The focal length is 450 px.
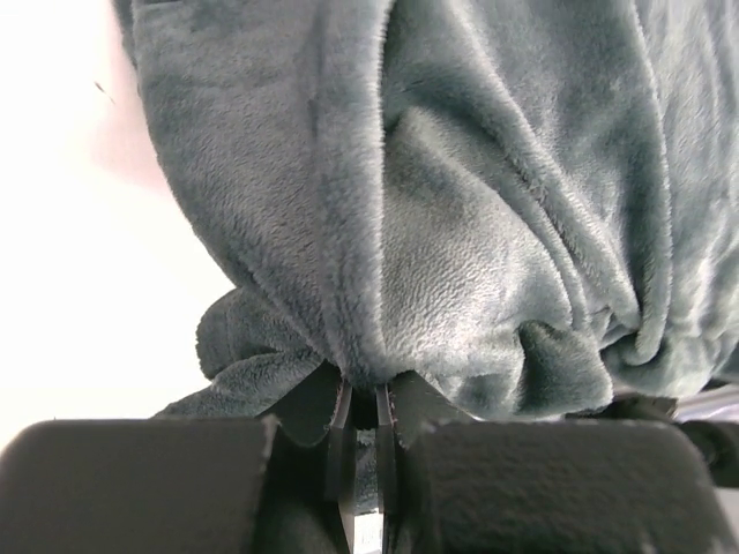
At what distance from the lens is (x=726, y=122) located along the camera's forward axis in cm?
21.4

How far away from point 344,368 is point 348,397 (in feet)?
0.035

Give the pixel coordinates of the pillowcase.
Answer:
(462, 230)

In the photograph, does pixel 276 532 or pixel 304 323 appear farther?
pixel 304 323

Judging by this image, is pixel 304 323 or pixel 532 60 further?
pixel 532 60

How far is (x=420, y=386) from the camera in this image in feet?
0.305

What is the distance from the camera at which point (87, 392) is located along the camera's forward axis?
320 millimetres

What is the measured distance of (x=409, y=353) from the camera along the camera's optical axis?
105 millimetres

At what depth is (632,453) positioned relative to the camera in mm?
31

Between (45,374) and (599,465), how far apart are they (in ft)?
1.209

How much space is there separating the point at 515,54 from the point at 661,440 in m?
0.169

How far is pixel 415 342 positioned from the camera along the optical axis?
0.107 metres

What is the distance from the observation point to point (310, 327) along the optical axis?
108 mm

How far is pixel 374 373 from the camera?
10.1 centimetres

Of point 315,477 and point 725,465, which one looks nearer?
point 315,477

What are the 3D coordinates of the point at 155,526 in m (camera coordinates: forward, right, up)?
(0.029, -0.014, -0.015)

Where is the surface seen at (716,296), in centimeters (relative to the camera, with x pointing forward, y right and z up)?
(24.2, 19.3, -0.6)

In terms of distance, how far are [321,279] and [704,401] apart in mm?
656
